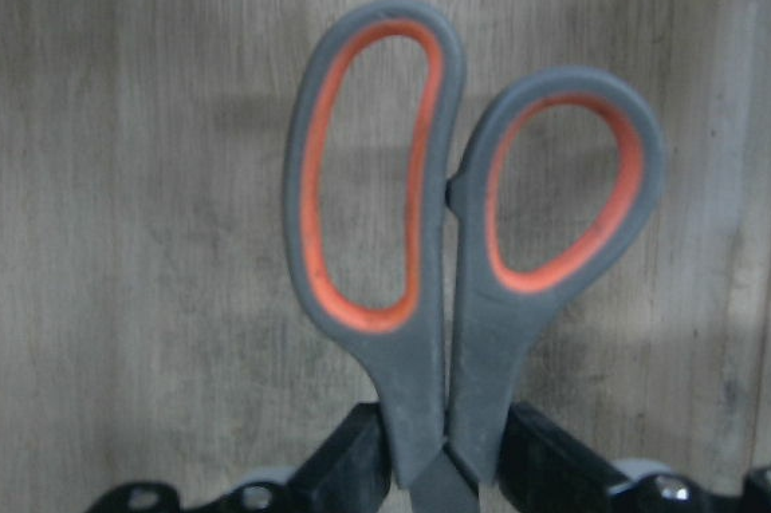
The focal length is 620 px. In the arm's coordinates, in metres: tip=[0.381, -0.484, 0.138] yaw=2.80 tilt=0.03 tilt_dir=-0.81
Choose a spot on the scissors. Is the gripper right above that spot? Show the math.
Scissors: at (412, 366)
Spot straight below the gripper: (440, 429)
Error right in the image: about -0.007 m
Error up in the image: about 0.025 m
Image right, in the arm's axes = (cos(yaw), sin(yaw)) = (cos(2.80), sin(2.80)) = (-0.942, 0.335)
Image up, in the arm's axes = (-sin(yaw), cos(yaw)) = (-0.335, -0.942)
Move = error right * image right + error up * image up = -0.007 * (-0.942, 0.335) + 0.025 * (-0.335, -0.942) = (-0.002, -0.026) m
Target = tip + move = (0.381, -0.484) + (-0.002, -0.026) = (0.379, -0.510) m
Distance to move = sqrt((-0.002)^2 + (-0.026)^2) = 0.026 m
Lined up (within 0.02 m)? 0.026 >= 0.02, so no
